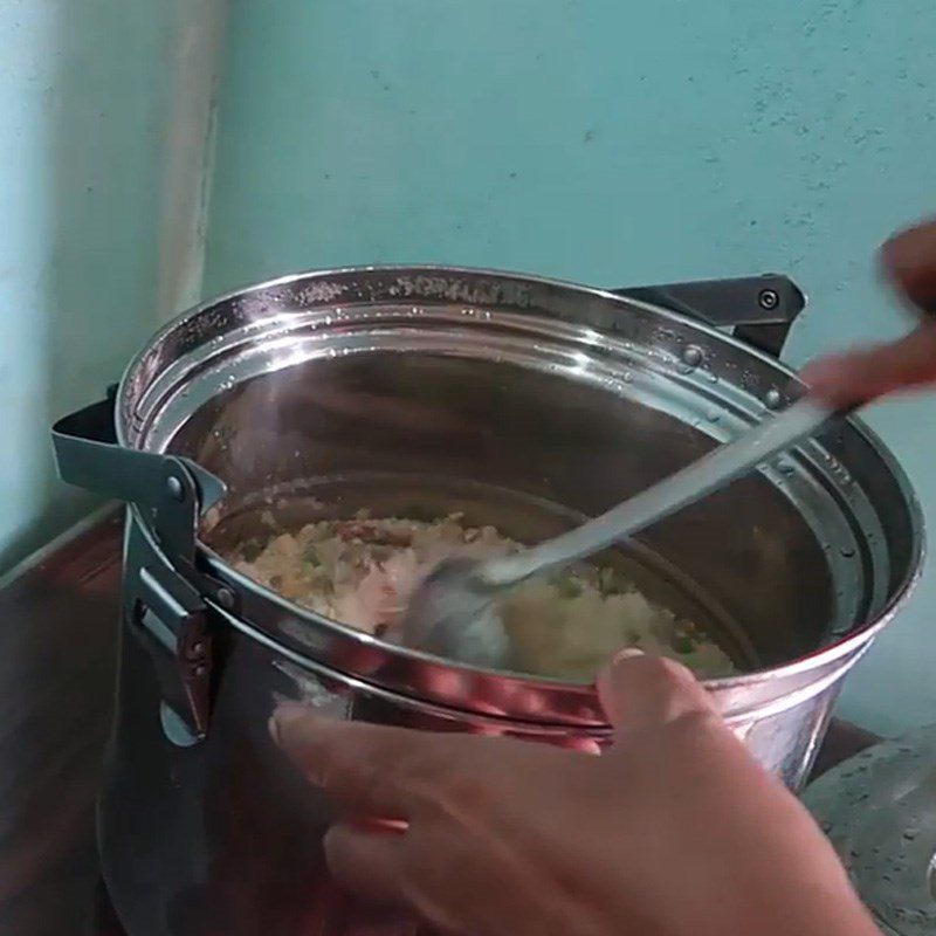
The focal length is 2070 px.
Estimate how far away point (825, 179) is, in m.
0.645
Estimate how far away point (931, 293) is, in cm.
53.5
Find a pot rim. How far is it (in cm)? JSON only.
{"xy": [524, 680], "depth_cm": 47.7}
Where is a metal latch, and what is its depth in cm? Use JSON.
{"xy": [158, 557], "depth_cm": 50.8}
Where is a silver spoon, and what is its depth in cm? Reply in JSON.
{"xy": [477, 583], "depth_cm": 60.6}
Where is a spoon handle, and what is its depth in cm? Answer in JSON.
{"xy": [668, 495], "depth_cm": 58.8}
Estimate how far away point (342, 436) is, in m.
0.674
